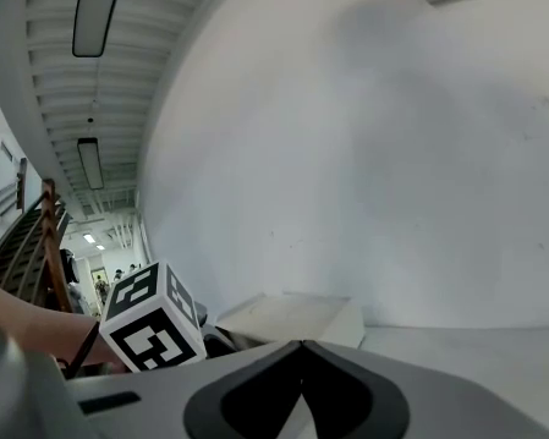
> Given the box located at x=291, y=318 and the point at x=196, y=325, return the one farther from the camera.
The box located at x=291, y=318.
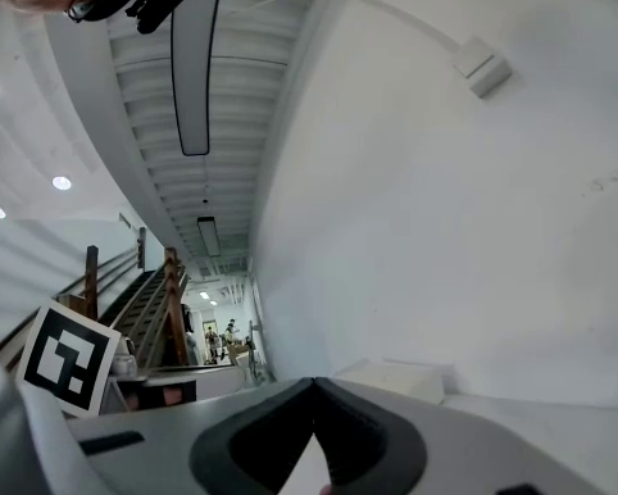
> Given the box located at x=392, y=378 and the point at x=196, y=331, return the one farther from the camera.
The point at x=196, y=331.
